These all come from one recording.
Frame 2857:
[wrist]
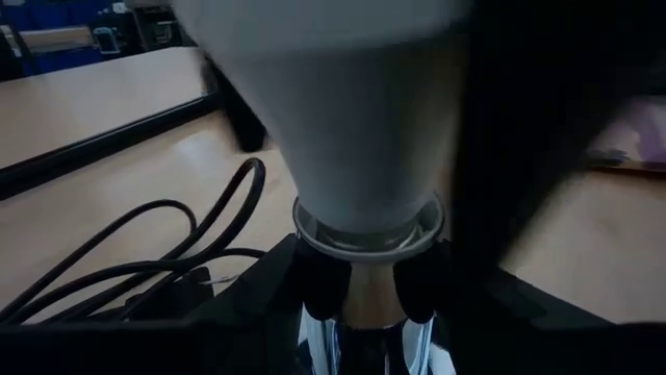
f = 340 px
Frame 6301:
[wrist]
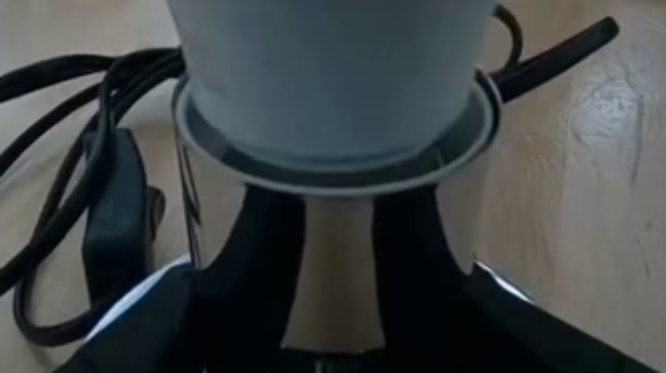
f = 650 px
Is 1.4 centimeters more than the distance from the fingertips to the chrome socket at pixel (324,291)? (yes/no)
no

